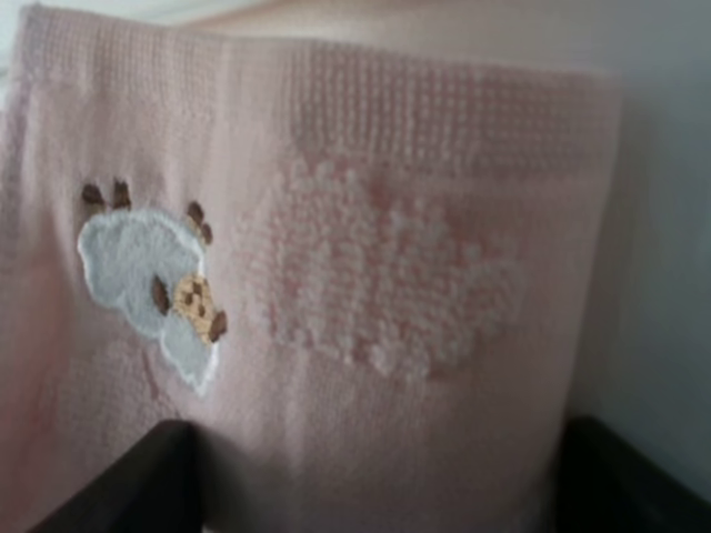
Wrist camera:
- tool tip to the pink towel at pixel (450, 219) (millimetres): 45
